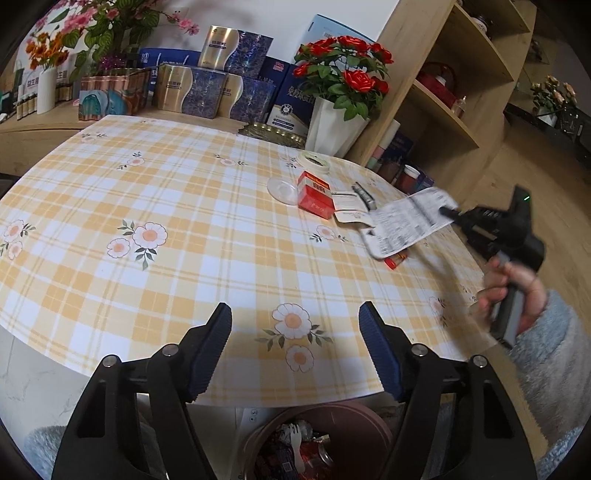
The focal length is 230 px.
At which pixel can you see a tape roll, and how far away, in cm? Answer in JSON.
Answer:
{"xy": [314, 161], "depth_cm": 50.5}

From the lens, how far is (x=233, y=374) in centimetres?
15.1

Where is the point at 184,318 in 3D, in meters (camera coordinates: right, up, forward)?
(-0.091, -0.061, 0.167)

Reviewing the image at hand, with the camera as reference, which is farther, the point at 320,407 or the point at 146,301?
the point at 320,407

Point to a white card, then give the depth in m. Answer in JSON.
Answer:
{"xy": [349, 210], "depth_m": 0.391}

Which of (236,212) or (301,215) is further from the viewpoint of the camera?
(301,215)

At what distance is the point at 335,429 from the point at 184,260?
0.436 m

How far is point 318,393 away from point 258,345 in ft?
0.221

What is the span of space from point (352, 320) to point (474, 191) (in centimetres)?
90.0

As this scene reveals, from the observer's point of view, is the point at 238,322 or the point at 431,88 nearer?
the point at 238,322

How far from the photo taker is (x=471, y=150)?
629 millimetres

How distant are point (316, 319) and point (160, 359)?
0.572 feet

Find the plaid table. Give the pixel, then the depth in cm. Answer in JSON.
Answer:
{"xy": [184, 221], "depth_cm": 24.2}

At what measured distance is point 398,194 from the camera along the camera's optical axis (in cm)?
65.7

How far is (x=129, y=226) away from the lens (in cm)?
20.2

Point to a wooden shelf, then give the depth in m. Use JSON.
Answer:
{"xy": [451, 118], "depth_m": 0.531}

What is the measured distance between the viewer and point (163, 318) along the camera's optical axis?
0.159 metres

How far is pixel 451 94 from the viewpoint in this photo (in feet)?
1.990

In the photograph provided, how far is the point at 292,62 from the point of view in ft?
2.140

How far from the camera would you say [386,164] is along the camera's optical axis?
2.440 feet

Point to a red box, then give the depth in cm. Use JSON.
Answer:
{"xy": [314, 194], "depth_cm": 35.0}

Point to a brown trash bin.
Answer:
(321, 443)

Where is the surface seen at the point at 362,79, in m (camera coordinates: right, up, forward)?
(0.166, 0.399, 0.421)
